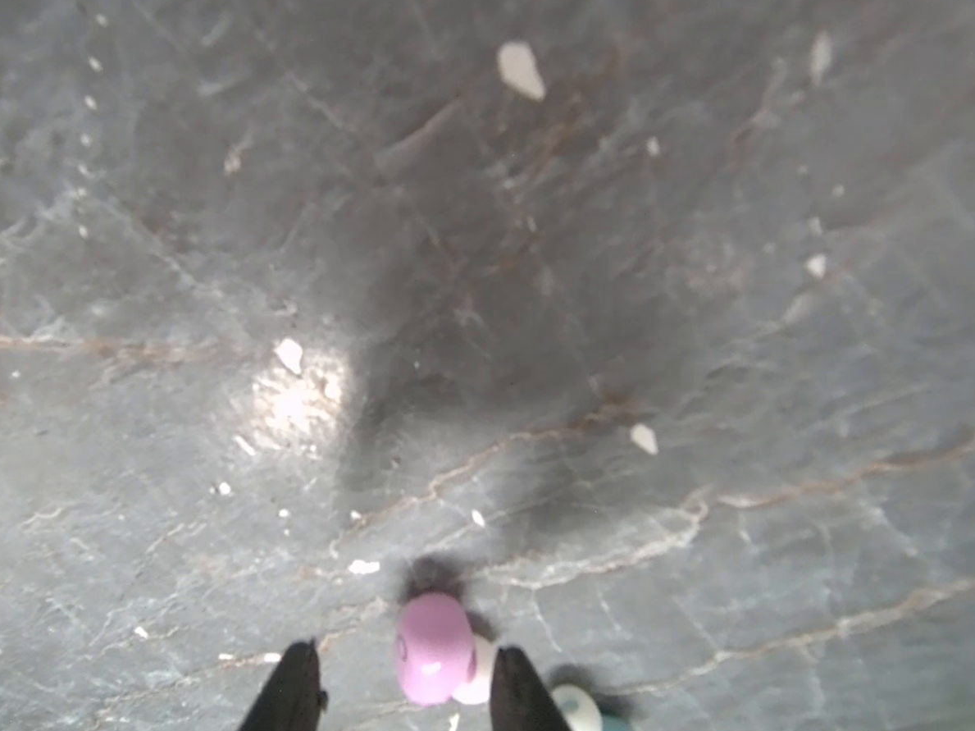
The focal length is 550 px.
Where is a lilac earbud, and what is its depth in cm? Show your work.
Pixel: (433, 620)
Endpoints: (395, 648), (474, 648)
Span in pixels = 474 - 395 = 79 px
Physical span ~ 1.5 cm
Depth = focal length * physical span / span in pixels = 550 * 1.5 / 79 = 10.4 cm
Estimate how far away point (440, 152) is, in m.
0.072
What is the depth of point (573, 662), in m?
0.122
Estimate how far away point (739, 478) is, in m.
0.093
